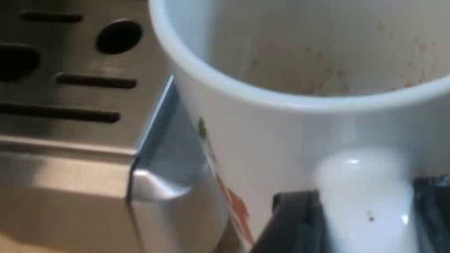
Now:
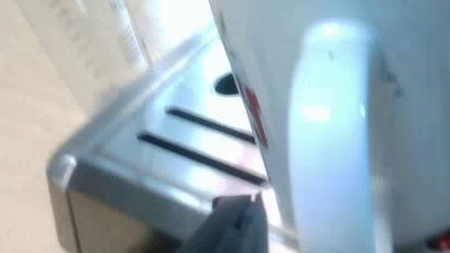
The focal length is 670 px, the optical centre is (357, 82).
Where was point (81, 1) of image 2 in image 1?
out of view
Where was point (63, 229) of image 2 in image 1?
out of view
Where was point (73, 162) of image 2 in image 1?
out of view
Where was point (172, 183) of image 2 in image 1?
out of view
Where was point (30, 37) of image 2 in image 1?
out of view
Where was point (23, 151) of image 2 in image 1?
out of view
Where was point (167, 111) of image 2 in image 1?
out of view
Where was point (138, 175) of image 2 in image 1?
out of view
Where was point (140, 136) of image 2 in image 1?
out of view
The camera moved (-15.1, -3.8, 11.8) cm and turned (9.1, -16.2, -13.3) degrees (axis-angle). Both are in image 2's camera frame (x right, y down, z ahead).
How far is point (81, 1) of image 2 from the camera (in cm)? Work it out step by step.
Match in image 1: out of view, so can't triangulate
Depth: about 30.5 cm
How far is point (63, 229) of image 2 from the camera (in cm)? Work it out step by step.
Match in image 1: out of view, so can't triangulate
Depth: about 26.5 cm
